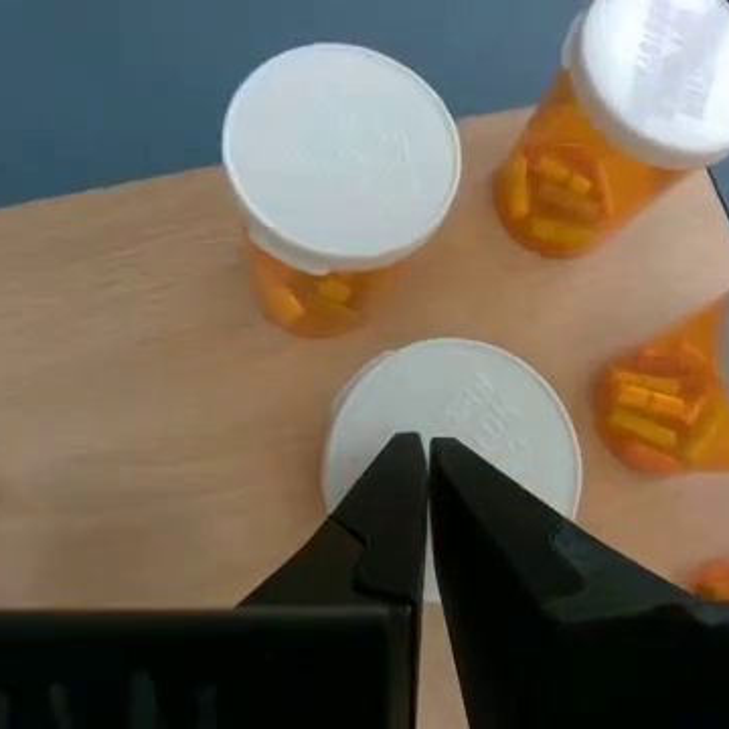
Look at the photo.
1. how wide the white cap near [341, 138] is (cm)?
4.3 centimeters
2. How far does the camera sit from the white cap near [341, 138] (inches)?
4.8 inches
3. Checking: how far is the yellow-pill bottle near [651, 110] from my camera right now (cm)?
13.7 centimeters
